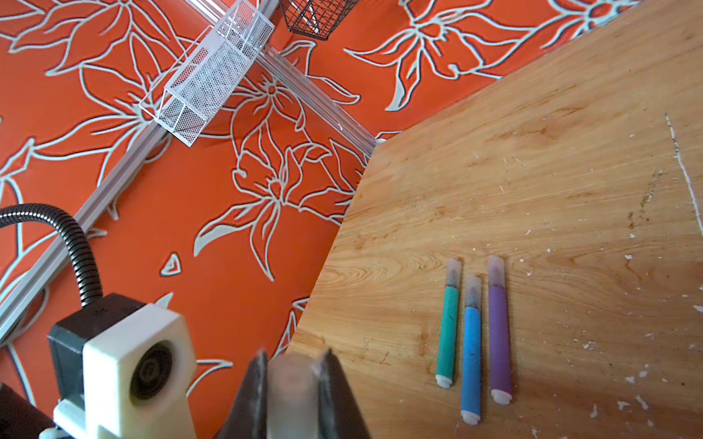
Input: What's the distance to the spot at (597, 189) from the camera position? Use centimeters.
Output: Its depth is about 38.3 cm.
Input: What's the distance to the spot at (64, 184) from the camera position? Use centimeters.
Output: Its depth is about 53.8 cm.
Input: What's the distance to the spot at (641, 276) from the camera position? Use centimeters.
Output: Its depth is about 31.8 cm.
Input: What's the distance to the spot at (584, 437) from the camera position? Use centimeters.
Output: Its depth is about 29.4 cm.
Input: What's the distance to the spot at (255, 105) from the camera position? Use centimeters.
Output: Its depth is about 76.8 cm.
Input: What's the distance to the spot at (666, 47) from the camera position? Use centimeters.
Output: Its depth is about 40.7 cm.
